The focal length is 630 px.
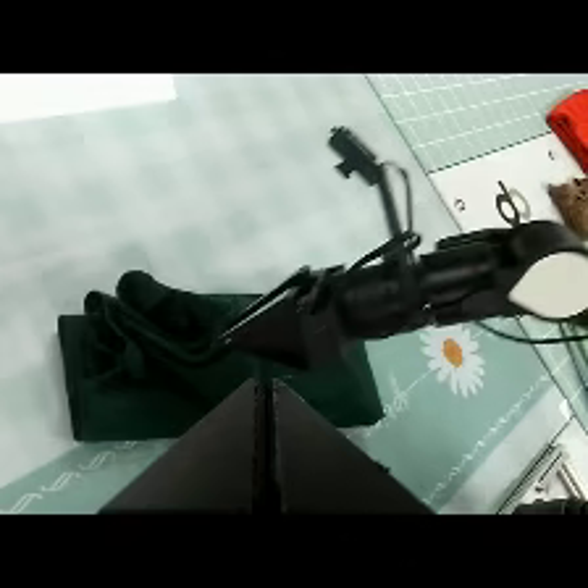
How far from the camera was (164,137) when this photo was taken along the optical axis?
71.9cm

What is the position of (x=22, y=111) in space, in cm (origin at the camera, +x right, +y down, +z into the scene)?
(-25.1, -19.2, 62.8)

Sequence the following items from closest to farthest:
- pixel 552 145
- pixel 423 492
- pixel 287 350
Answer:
pixel 287 350 < pixel 423 492 < pixel 552 145

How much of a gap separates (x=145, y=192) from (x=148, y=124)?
3.73 inches

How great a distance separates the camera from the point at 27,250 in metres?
0.571

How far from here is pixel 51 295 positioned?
565 millimetres

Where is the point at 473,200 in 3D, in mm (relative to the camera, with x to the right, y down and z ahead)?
(331, -171, 1043)

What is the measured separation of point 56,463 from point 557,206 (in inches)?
41.45

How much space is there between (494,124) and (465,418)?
2.137 ft

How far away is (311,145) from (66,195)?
0.370 meters

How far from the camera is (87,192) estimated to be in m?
0.632

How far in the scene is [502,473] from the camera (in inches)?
31.59

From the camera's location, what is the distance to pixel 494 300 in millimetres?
500

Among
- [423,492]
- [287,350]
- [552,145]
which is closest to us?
[287,350]

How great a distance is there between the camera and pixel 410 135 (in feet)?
3.337

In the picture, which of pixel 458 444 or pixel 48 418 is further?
pixel 458 444

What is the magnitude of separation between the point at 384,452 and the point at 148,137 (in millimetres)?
442

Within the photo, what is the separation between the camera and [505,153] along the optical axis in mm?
1178

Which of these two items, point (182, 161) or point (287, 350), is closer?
point (287, 350)

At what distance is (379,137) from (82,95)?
465mm

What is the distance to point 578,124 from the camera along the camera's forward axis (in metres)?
1.351

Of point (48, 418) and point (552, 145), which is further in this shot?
point (552, 145)

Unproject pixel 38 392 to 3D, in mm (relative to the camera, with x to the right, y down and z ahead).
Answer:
(-196, 74, 524)
